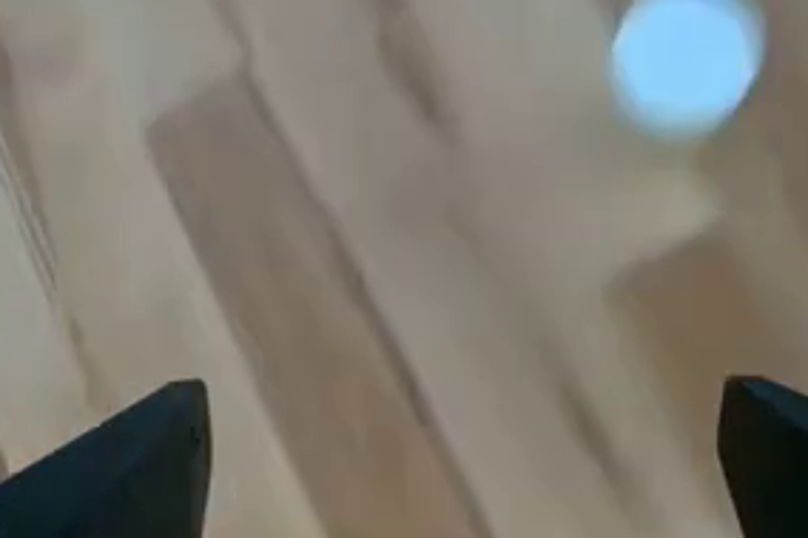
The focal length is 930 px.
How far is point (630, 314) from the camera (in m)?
0.236
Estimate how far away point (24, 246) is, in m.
0.289
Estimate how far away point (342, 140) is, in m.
0.259
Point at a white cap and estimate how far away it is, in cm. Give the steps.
Location: (692, 27)
Edges: (613, 54), (761, 54)
Size in the image = 761 − 613 = 148 px
True size ≈ 2.7 cm
Depth = focal length × true size / size in the image = 930 × 2.7 / 148 = 17.0 cm
